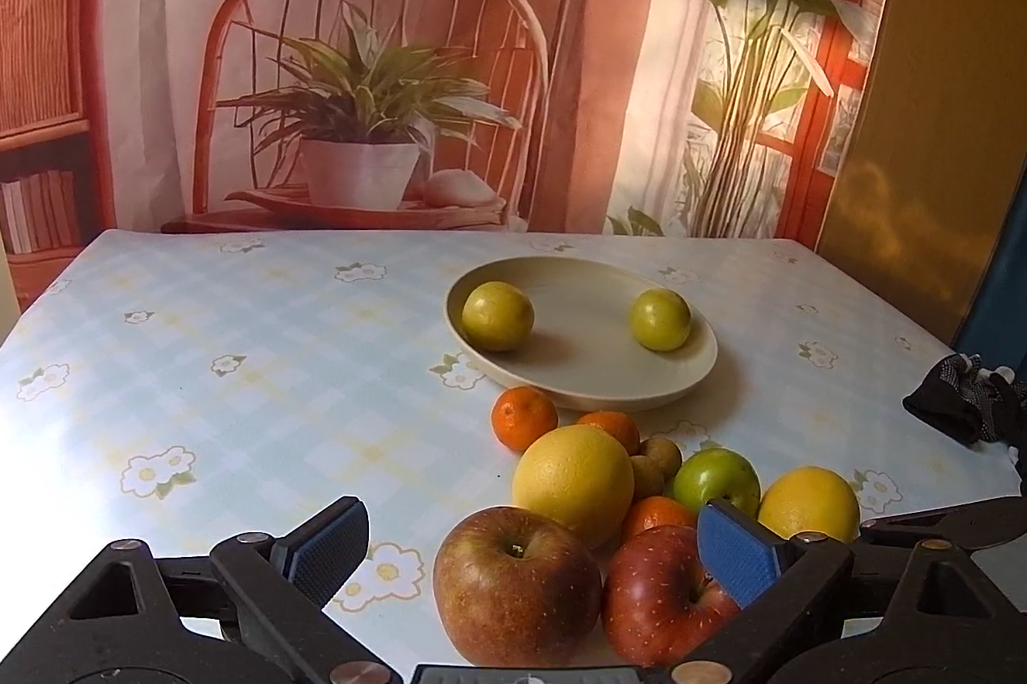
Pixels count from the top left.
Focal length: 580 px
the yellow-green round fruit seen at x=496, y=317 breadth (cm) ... 4.7
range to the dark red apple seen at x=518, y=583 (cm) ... 18.7
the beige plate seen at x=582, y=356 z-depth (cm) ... 40.7
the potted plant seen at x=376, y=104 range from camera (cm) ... 59.0
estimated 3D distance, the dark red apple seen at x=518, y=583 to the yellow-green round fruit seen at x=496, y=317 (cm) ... 21.3
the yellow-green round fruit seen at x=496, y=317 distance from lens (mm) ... 371
